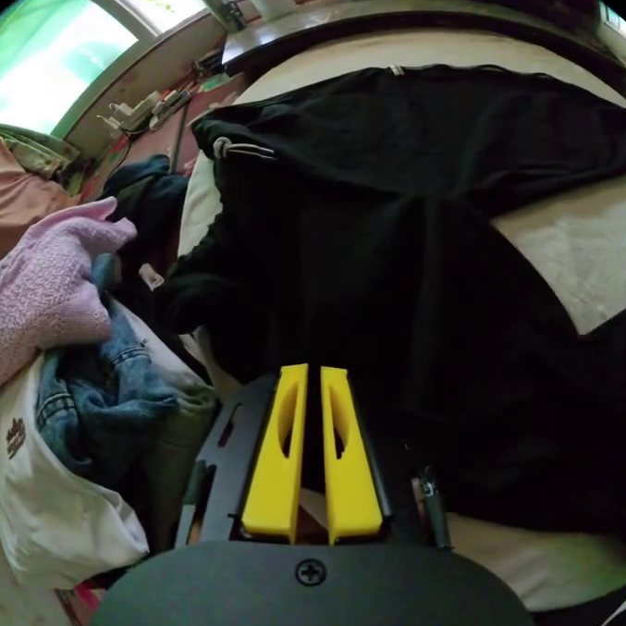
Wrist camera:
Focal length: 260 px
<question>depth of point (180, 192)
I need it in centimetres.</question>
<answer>50.8 centimetres</answer>
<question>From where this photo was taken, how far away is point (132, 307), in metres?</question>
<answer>0.353 metres</answer>
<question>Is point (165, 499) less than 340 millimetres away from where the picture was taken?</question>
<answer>yes</answer>
